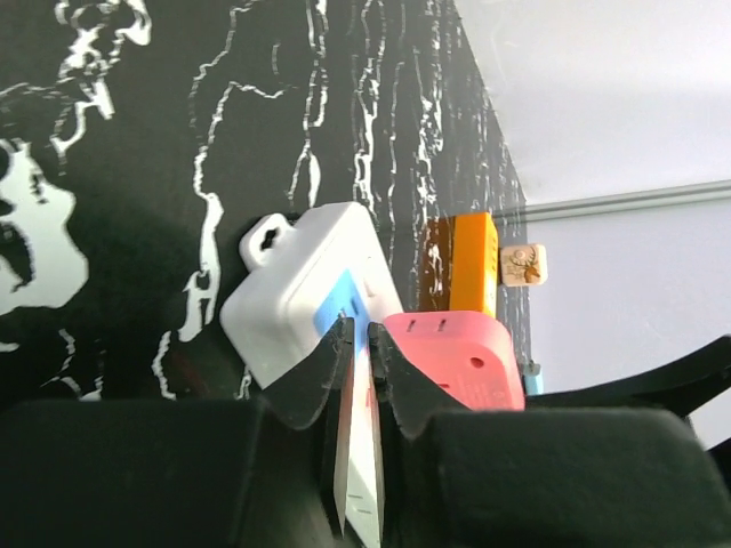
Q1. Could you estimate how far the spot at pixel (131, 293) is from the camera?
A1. 0.127 meters.

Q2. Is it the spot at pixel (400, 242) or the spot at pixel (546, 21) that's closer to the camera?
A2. The spot at pixel (400, 242).

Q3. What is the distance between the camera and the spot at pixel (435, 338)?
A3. 0.167 meters.

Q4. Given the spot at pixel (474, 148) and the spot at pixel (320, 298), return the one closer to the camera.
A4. The spot at pixel (320, 298).

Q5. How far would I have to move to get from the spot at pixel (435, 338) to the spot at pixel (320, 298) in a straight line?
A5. 0.046 meters.

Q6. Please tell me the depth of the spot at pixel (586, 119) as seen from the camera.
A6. 0.684 meters.

